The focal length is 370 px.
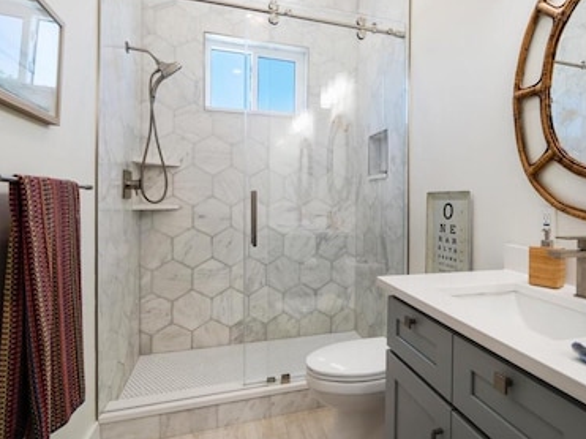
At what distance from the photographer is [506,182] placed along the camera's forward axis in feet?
4.15

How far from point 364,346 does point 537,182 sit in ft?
3.35

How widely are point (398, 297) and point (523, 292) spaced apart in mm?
373

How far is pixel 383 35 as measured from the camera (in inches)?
86.0

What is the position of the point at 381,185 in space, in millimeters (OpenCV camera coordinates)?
(576, -222, 2258)

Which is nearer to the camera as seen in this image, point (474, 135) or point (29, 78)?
point (29, 78)

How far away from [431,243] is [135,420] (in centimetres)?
160

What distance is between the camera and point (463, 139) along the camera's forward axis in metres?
1.53

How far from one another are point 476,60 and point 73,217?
1.58m

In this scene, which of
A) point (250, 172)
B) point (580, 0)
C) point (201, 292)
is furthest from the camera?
point (201, 292)

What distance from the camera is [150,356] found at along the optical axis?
2604 mm

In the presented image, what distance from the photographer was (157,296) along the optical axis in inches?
104

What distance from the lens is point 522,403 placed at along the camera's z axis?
622 millimetres

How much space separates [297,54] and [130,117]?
3.46ft

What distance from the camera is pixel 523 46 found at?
1.14 m

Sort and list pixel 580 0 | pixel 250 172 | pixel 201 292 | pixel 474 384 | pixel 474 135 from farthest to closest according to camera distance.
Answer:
pixel 201 292 → pixel 250 172 → pixel 474 135 → pixel 580 0 → pixel 474 384

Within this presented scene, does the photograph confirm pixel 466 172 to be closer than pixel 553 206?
No

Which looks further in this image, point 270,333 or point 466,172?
point 270,333

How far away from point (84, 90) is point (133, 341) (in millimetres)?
1509

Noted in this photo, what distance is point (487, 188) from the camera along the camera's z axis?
137 cm

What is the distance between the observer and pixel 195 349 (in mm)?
2658

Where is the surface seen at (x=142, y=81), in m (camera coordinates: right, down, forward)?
(-0.93, -0.90, 2.50)

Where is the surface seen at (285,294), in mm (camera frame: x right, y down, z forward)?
(-18, 430, 2251)
